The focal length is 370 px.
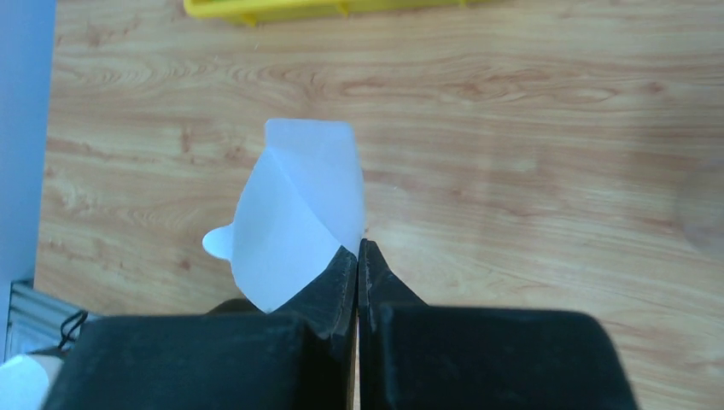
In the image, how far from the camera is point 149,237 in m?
0.53

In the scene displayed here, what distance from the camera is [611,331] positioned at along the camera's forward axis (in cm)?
31.3

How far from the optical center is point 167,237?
0.51 meters

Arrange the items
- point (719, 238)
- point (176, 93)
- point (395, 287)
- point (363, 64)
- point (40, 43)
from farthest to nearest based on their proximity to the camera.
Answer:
point (40, 43) > point (176, 93) > point (363, 64) > point (719, 238) > point (395, 287)

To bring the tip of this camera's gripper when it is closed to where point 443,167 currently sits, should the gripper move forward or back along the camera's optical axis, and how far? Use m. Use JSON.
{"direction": "forward", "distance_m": 0.219}

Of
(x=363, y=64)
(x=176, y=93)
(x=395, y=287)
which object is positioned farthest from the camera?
(x=176, y=93)

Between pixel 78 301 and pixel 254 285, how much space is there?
0.60 meters

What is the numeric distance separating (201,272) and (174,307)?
7.3cm

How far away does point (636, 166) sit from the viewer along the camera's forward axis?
12.06 inches

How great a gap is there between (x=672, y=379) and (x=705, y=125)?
20.7cm

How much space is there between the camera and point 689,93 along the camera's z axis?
29.3cm

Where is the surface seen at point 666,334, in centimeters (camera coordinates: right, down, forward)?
(25.4, 10.8, 29.9)

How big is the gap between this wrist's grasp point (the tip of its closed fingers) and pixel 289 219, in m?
0.03

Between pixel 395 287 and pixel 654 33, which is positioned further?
pixel 654 33

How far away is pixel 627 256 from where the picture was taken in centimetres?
30.9

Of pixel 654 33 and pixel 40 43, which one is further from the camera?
pixel 40 43

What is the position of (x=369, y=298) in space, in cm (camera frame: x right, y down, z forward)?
(0.3, 2.2, 8.5)

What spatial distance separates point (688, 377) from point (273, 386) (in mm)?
400

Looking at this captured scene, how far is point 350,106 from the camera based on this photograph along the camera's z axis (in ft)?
1.33

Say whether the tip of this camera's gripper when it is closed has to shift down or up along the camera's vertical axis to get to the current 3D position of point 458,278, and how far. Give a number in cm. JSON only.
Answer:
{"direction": "down", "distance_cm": 5.6}

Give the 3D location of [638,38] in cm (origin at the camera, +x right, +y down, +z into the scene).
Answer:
(23.6, -13.9, 30.6)

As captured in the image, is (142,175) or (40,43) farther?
(40,43)

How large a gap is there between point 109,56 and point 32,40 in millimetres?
178

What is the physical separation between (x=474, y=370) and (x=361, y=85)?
15.60 inches

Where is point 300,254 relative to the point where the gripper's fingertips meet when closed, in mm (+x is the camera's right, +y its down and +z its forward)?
(-19, 4, 7)

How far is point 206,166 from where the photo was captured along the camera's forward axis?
48.5 centimetres

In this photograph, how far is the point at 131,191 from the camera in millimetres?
541
